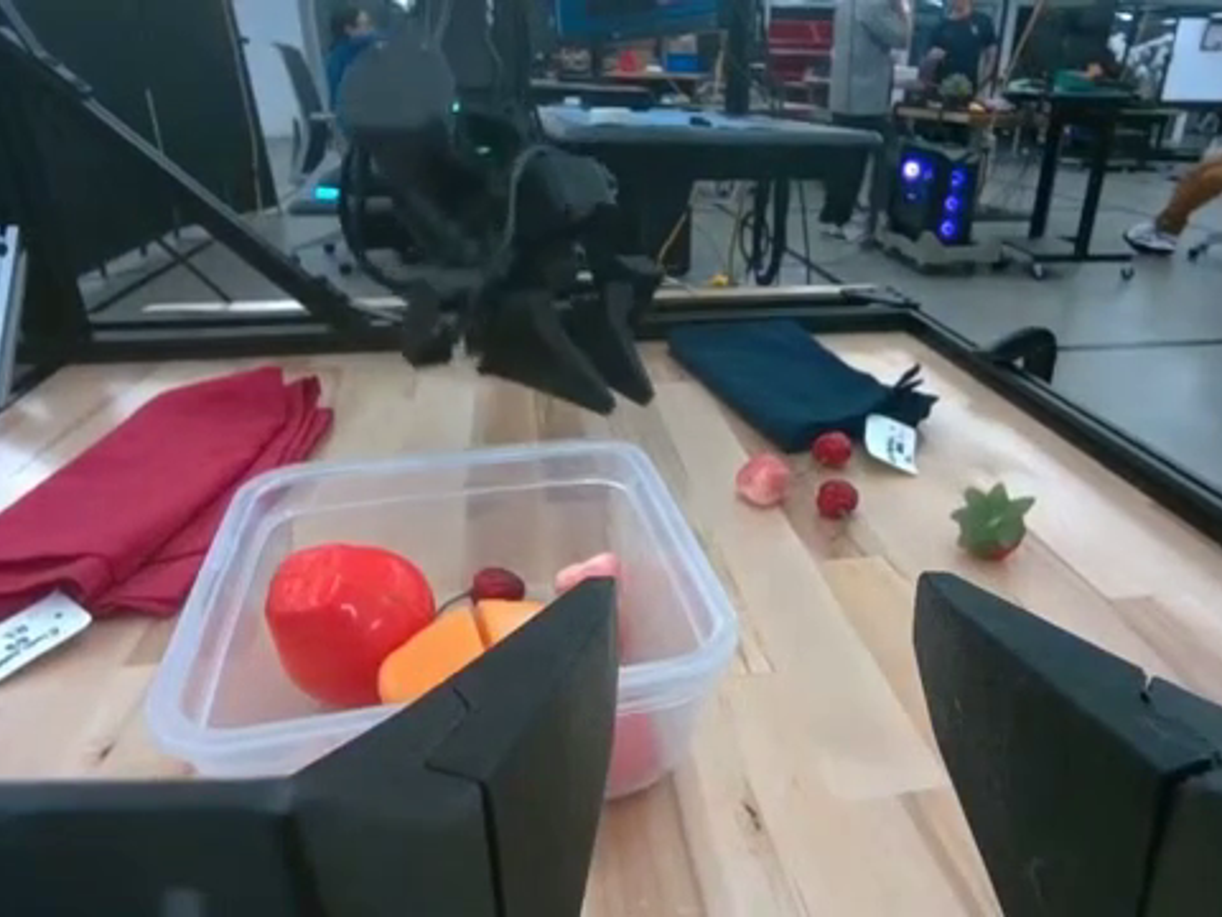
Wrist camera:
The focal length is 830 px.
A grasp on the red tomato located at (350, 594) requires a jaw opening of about 5 cm.
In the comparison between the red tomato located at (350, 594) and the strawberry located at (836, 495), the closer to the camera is the red tomato.
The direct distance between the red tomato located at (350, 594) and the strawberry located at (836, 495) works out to 26 cm.
